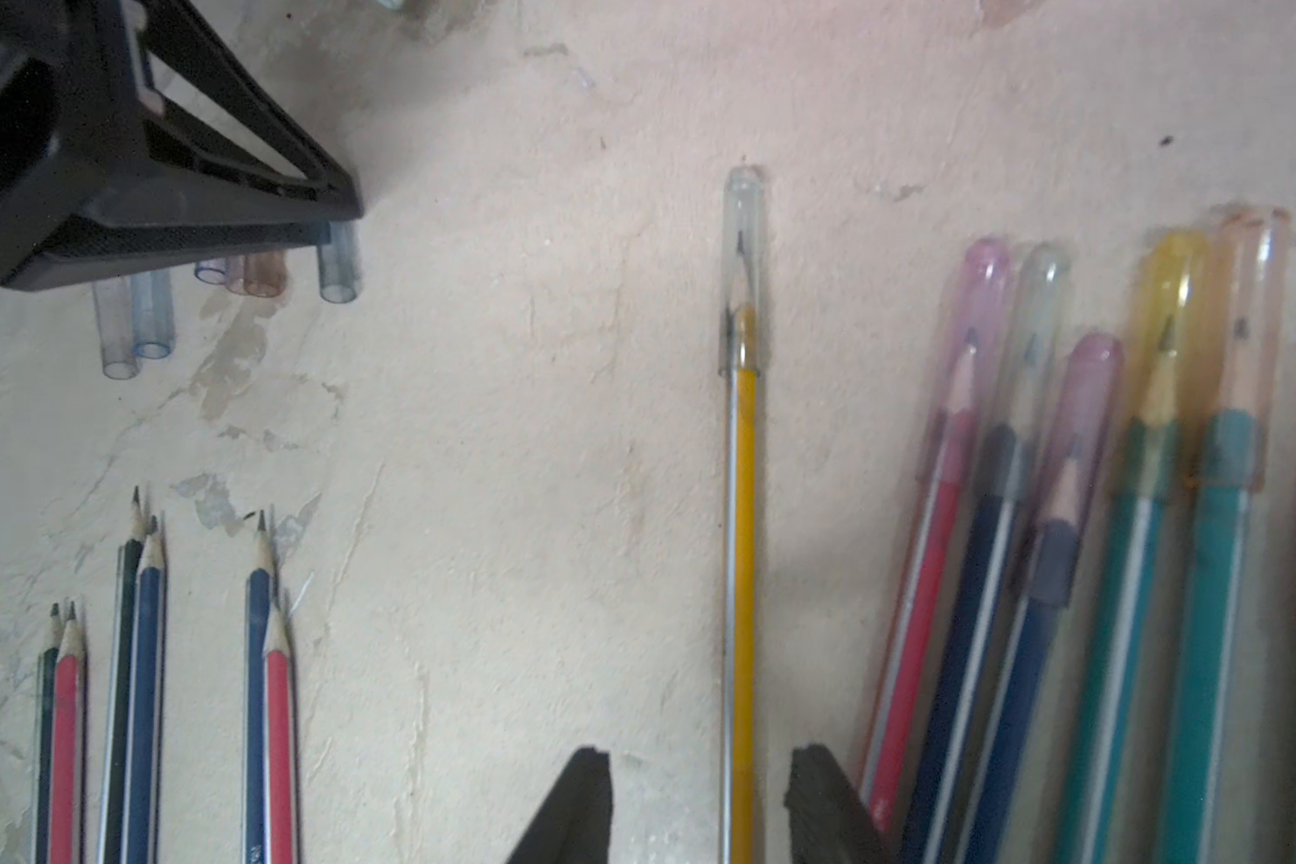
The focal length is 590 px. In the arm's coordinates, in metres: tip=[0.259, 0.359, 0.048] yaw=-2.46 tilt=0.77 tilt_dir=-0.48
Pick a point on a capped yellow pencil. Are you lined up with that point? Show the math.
Capped yellow pencil: at (744, 618)
Spot straight below the gripper: (752, 753)
Gap right in the picture ~ -0.001 m
Gap up in the picture ~ 0.025 m
Picture right, in the arm's axes = (cos(yaw), sin(yaw)) = (cos(-2.46), sin(-2.46)) = (-0.777, -0.630)
Picture up, in the arm's axes = (-sin(yaw), cos(yaw)) = (0.630, -0.777)
Move = gap right * picture right + gap up * picture up = -0.001 * (-0.777, -0.630) + 0.025 * (0.630, -0.777) = (0.017, -0.019) m
Goal = tip + move = (0.259, 0.359) + (0.017, -0.019) = (0.276, 0.340) m
Distance to move = sqrt(0.017**2 + (-0.019)**2) = 0.025 m
Lined up (within 0.02 m)? 0.025 >= 0.02, so no
